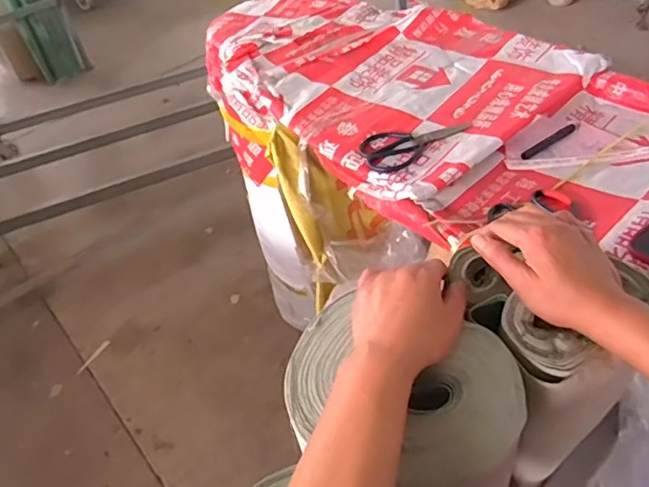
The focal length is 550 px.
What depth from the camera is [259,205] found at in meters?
1.586

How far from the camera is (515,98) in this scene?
0.980 meters

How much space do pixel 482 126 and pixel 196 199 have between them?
167.7cm

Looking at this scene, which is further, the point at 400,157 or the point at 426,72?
the point at 426,72

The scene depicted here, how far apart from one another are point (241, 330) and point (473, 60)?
1203mm

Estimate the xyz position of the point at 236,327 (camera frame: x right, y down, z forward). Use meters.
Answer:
(-0.300, 0.286, 1.914)

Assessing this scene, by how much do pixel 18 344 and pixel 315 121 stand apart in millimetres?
1581

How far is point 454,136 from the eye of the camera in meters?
0.923

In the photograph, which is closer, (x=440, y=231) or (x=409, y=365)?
(x=409, y=365)

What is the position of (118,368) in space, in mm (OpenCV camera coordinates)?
(-681, 408, 1864)

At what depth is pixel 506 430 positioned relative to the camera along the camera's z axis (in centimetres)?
39.6

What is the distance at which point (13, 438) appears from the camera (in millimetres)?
1723

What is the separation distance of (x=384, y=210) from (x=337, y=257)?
9.45 inches

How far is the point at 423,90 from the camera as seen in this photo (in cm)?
103.8

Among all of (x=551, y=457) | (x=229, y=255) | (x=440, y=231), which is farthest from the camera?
(x=229, y=255)

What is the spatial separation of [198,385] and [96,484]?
372mm

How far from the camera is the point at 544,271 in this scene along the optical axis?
45.1 centimetres

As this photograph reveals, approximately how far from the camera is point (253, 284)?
6.717ft

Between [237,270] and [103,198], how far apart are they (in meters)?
0.683

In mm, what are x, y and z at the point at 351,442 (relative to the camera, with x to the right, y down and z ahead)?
(17, 124, 352)

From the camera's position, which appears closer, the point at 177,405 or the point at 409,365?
the point at 409,365

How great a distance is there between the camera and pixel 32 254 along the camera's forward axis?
2.349 m

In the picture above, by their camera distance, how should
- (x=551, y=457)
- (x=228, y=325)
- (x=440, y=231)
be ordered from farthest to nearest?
1. (x=228, y=325)
2. (x=440, y=231)
3. (x=551, y=457)
